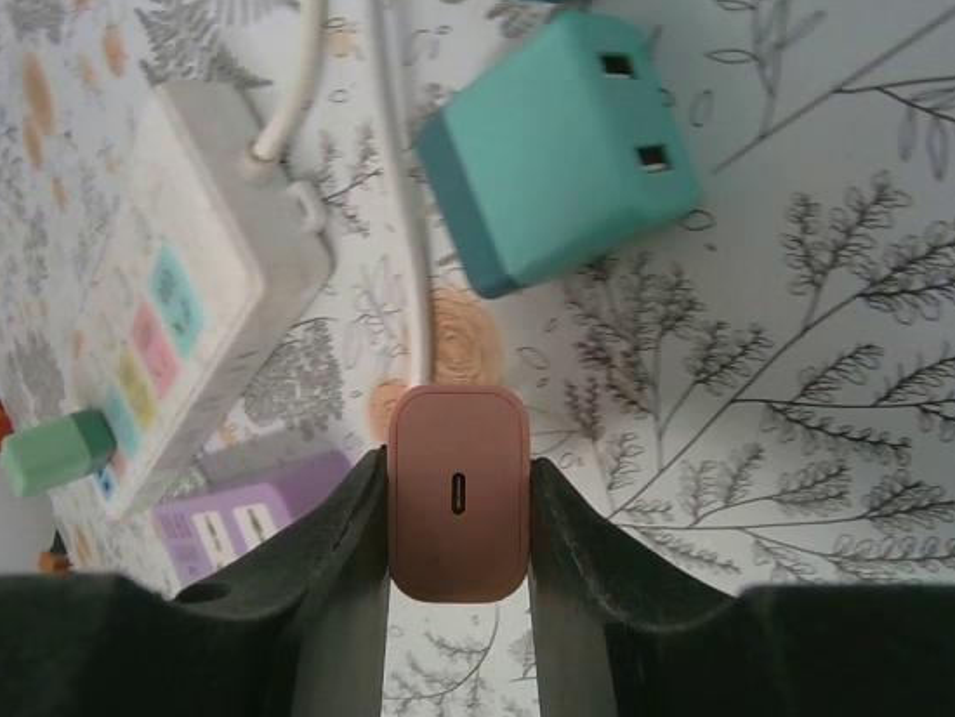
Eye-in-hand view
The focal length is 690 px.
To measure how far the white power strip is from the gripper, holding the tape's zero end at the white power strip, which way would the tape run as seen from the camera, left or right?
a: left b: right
b

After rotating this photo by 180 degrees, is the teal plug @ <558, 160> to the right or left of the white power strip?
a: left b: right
a

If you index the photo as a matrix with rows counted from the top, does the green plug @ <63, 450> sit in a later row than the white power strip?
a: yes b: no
a

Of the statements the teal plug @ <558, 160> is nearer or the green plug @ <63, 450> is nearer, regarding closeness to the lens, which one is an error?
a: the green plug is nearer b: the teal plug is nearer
a

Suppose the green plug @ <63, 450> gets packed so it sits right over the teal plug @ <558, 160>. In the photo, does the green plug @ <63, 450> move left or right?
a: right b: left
a

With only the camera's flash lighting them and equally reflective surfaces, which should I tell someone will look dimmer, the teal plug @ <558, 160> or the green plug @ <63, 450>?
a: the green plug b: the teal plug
a

